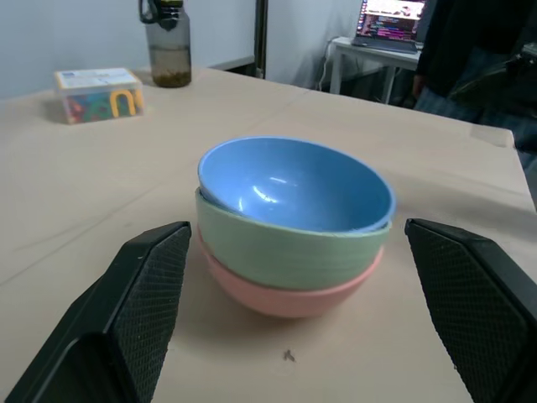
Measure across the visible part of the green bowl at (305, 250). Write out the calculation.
Physical size ≈ 11.0 cm
Edge pixels: (200, 231), (372, 263)
Size in the image = √((372 − 200)² + (263 − 231)²) = 175 px
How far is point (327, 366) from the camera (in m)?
0.212
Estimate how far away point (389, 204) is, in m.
0.218
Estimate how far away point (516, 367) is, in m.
0.061
